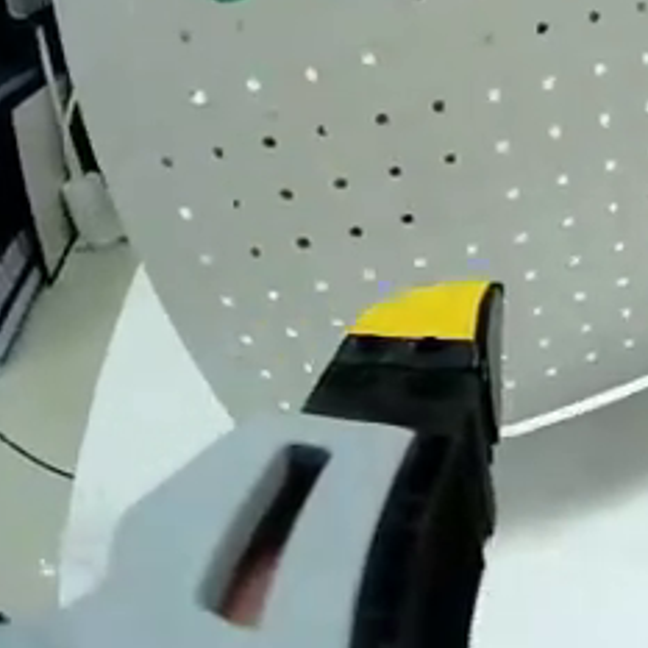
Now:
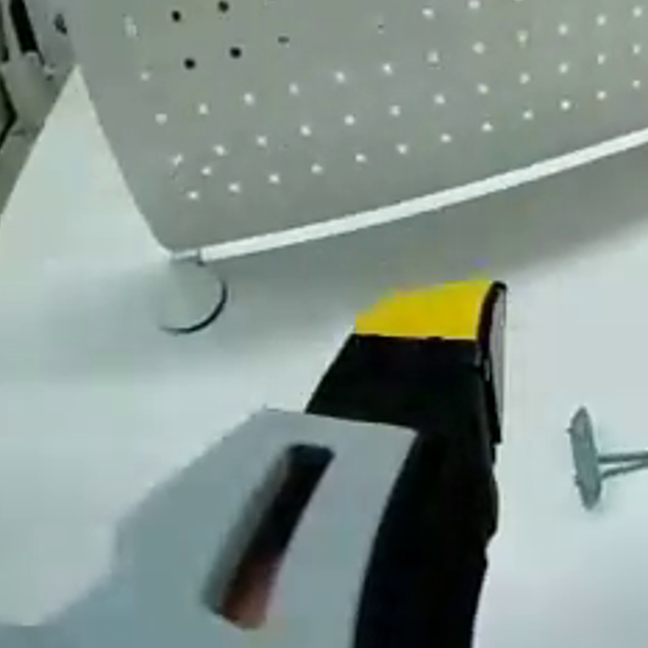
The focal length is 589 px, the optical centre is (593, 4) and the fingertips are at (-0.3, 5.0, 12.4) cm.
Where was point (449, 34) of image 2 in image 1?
[526, 259]
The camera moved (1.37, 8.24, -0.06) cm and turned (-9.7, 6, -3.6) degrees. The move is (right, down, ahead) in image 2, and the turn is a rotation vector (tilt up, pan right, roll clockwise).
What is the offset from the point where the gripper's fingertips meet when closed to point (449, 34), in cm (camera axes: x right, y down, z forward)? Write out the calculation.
Match in image 1: (526, 259)
Lens distortion: too large to triangulate
Depth by eye: about 30.8 cm
Right of the camera: about -7.7 cm
Down from the camera: about 1.6 cm
Offset = (right, down, depth) - fingertips = (-7.7, 1.6, 30.8) - (-0.3, 5.0, 12.4) = (-7.4, -3.4, 18.4) cm
Between the fingers? no
